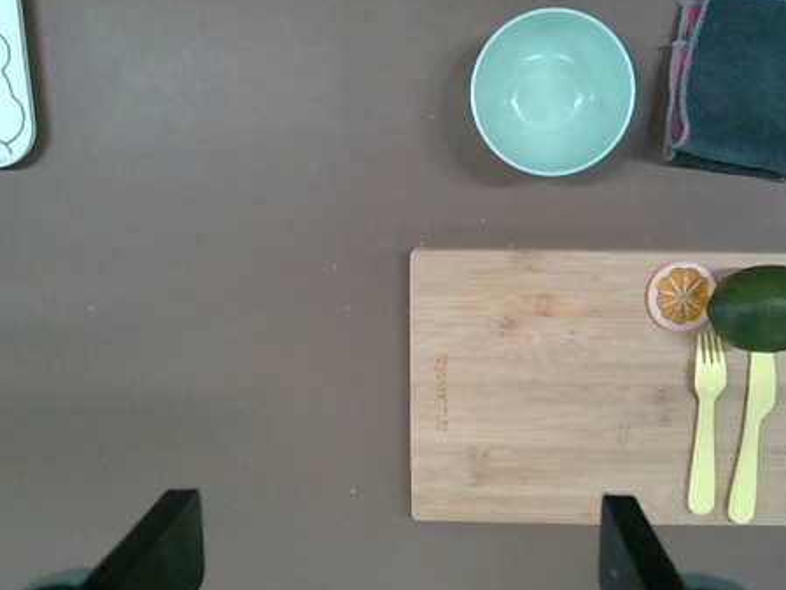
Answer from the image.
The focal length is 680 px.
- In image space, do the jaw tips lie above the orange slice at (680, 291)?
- no
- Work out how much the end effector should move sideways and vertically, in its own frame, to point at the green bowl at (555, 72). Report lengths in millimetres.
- right by 95 mm / up by 166 mm
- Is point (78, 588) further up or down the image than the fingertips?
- down
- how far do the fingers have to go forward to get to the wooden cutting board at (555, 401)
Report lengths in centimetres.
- 39.7 cm
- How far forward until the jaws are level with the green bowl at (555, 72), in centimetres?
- 38.7 cm
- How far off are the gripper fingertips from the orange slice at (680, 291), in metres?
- 0.432 m
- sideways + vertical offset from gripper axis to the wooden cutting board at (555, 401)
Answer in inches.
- right by 4.0 in / down by 4.1 in
